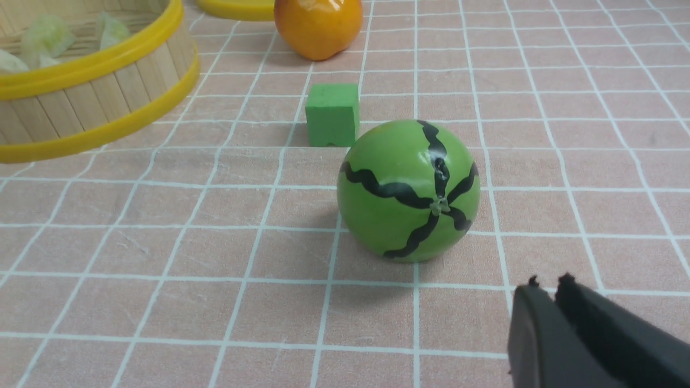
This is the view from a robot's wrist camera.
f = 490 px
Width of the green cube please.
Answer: Roughly 3.7 cm
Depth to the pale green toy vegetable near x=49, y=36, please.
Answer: Roughly 43.2 cm
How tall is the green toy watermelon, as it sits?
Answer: Roughly 7.7 cm
